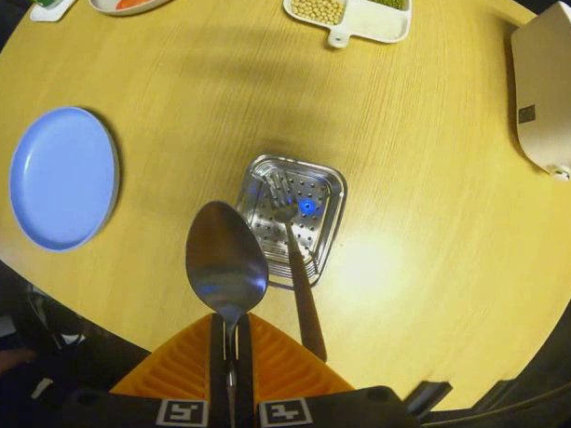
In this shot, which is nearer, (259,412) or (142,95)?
(259,412)

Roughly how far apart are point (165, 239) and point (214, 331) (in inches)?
8.88

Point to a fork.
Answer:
(296, 263)

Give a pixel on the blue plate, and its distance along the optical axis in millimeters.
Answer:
[63, 178], 324 millimeters

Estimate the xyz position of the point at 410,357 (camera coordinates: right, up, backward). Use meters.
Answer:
(0.146, -0.181, -0.284)

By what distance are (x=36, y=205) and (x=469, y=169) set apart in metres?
0.54

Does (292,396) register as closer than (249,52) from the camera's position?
Yes

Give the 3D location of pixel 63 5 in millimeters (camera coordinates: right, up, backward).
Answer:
(-394, 460, -321)

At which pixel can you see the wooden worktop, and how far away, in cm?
(422,161), 28.2 cm

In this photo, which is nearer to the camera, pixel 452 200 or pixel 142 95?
pixel 452 200

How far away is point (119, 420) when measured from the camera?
0.168ft

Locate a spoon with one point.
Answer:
(226, 263)

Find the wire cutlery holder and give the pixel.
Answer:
(293, 212)

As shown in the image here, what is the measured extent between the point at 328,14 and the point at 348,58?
0.08 meters

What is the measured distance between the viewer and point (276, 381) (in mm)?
87

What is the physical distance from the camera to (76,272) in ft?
1.09

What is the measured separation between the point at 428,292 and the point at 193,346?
257 millimetres

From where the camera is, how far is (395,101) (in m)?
0.28

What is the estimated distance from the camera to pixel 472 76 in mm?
273

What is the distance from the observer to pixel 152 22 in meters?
0.32

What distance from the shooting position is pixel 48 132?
316mm

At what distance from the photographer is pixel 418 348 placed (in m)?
0.28
